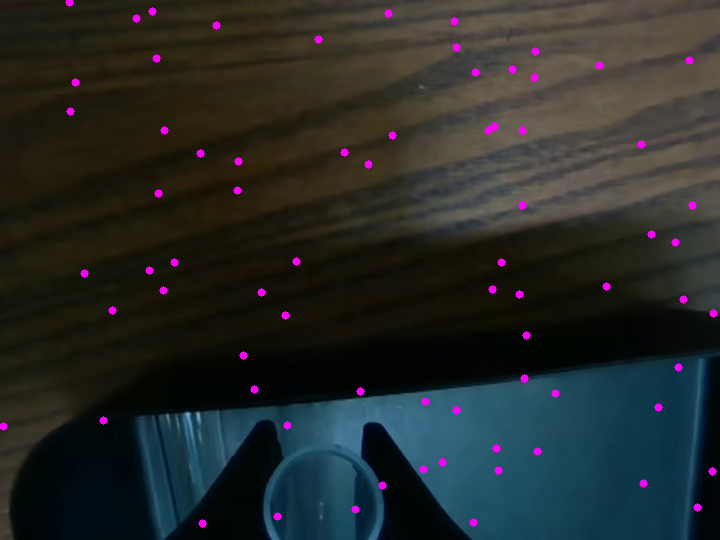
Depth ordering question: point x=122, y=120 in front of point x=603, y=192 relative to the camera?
Yep
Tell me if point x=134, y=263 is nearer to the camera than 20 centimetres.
Yep
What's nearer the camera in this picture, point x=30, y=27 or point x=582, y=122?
Point x=30, y=27
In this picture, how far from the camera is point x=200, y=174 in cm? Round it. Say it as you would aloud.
Twelve centimetres
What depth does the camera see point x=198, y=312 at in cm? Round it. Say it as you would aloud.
Thirteen centimetres
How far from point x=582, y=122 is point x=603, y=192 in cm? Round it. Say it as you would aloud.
Two centimetres
